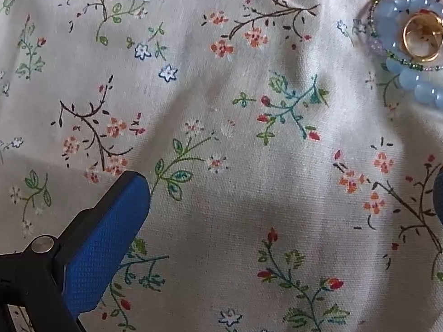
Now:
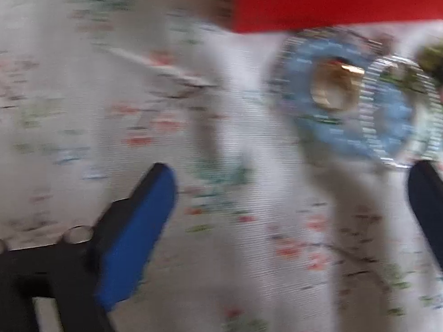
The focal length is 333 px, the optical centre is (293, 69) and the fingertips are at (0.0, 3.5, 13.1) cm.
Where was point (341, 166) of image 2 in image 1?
[417, 111]
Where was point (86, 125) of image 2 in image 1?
[173, 27]
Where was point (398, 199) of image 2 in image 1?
out of view
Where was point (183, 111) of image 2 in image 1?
[271, 28]
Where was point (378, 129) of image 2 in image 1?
out of view
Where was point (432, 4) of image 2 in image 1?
out of view
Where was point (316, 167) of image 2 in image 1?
[390, 110]
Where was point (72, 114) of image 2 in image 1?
[160, 16]
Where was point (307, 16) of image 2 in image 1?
out of view
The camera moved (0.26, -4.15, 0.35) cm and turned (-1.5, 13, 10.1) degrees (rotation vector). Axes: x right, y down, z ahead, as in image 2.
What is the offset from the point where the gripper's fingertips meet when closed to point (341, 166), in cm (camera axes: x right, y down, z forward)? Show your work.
In image 1: (417, 111)
Lens distortion: small
With the camera's turn undone = (417, 111) rotated by (1.5, -13, -10.1) degrees = (341, 85)
Shift in y = 85 − 166 = -81 px
Pixels from centre = 85 − 69 = 16 px
Depth = (focal length × move down − pixels from centre × move ahead) / shift = (333 × (-4.15) − 16 × 0.35) / (-81) = (-1381.95 − 5.6) / (-81) = -1387.55 / (-81) = 17.1 cm
Right of the camera ≈ 2.6 cm
Down from the camera ≈ 5.2 cm
From the fingertips = (right, down, depth) − fingertips = (2.6, 5.2, 17.1) − (0.0, 3.5, 13.1) = (2.6, 1.7, 4.0) cm
Between the fingers? no
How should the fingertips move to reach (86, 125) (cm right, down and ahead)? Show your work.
In image 1: (173, 27)
Lens distortion: too large to triangulate
Estimated depth ≈ 14.8 cm
Right of the camera ≈ -10.8 cm
Down from the camera ≈ 2.9 cm
From the fingertips = (right, down, depth) − fingertips = (-10.8, 2.9, 14.8) − (0.0, 3.5, 13.1) = (-10.8, -0.6, 1.7) cm
Between the fingers? no
